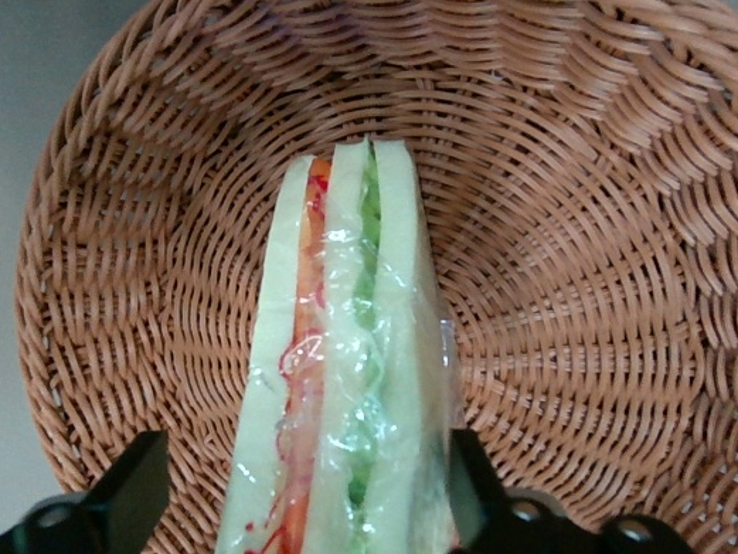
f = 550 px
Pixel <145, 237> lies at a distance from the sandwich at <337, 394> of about 132 mm.
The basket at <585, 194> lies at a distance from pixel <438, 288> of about 60 mm.
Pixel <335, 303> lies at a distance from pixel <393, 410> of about 33 mm.
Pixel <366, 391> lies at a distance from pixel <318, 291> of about 33 mm.
